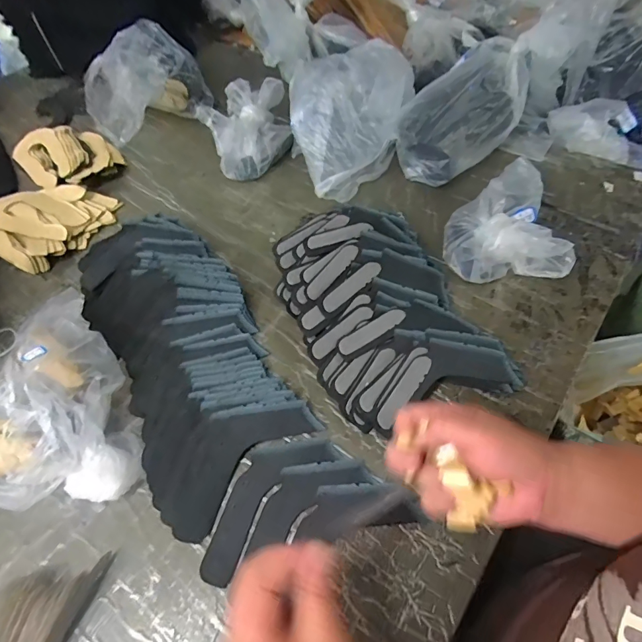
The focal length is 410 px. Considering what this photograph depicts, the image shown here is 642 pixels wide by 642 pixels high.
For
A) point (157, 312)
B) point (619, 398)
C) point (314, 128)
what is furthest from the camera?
point (619, 398)

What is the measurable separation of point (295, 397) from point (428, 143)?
37.3 cm

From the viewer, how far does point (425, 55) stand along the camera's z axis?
2.199 feet

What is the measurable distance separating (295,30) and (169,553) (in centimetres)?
68.1

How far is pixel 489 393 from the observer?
1.343 ft

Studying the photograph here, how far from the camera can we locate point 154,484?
377 millimetres

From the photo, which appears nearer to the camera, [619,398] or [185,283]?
[185,283]

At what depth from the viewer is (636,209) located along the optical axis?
543 millimetres

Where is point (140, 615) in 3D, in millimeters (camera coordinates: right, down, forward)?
(-147, 240, 332)

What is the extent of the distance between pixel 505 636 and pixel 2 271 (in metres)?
0.716

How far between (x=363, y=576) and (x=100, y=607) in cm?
21.9

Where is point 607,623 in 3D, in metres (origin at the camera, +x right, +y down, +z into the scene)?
(0.154, 0.162, 0.219)

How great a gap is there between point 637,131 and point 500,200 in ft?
1.165

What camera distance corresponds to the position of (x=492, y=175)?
1.979 feet

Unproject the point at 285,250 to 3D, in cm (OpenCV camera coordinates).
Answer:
(-4.5, -9.0, 52.0)

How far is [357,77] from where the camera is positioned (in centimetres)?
58.1

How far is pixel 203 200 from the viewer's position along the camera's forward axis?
0.631 metres

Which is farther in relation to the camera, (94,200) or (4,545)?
(94,200)

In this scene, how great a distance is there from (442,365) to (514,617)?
0.224m

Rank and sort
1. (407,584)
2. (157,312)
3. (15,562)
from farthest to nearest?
(157,312) > (15,562) > (407,584)

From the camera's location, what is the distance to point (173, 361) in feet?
1.490

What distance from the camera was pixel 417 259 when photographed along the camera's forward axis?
48.6 cm
